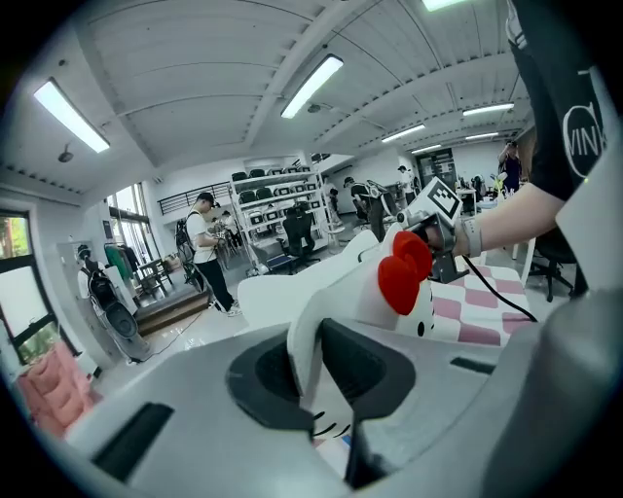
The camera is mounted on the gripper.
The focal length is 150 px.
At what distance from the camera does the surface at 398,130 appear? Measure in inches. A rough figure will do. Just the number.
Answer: 135
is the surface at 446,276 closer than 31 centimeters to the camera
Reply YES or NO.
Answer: YES
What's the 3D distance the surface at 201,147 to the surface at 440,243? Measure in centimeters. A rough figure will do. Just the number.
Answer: 384
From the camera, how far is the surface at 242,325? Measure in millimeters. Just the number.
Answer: 1694
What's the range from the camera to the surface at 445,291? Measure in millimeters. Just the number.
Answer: 308
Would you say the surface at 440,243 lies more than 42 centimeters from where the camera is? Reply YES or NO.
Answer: NO
